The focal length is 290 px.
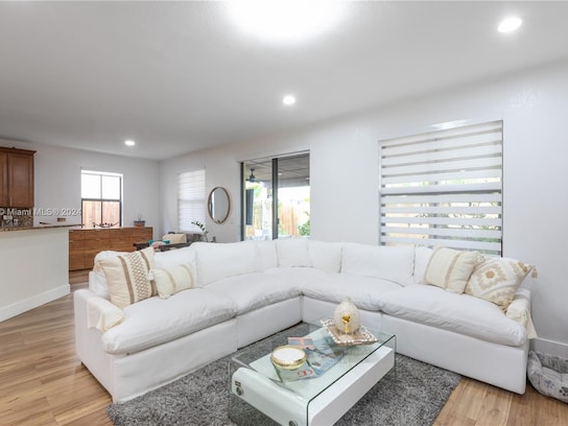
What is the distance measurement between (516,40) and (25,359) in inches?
186

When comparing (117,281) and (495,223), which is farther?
(495,223)

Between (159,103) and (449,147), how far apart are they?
341cm

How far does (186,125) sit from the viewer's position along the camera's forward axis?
4.51 m

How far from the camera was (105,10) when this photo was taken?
192 cm

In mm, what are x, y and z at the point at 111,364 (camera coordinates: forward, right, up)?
(1905, -1129, -992)

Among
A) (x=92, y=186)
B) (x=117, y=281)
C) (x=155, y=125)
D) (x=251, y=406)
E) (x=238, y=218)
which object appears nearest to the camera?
(x=251, y=406)

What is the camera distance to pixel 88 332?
7.28 feet

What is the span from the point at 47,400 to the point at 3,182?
4809 millimetres

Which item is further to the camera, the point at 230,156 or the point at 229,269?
the point at 230,156

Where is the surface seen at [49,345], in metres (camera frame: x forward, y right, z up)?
(2.72, -2.19, -1.23)

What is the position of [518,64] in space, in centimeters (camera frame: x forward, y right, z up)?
(266, 211, 134)

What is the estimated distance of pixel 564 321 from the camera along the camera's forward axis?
2.58 m

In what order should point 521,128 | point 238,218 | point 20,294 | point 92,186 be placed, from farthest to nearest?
point 92,186 > point 238,218 > point 20,294 > point 521,128

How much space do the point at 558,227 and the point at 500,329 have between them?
127 cm

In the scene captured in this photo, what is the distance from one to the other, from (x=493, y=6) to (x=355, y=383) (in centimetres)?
252

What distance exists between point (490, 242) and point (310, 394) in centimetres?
252

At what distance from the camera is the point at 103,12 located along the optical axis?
6.33 feet

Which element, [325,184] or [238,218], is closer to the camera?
[325,184]

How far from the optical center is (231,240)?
5660 mm

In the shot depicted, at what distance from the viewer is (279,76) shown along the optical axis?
9.41ft

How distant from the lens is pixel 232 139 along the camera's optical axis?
17.7 feet

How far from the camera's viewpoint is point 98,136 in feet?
16.6
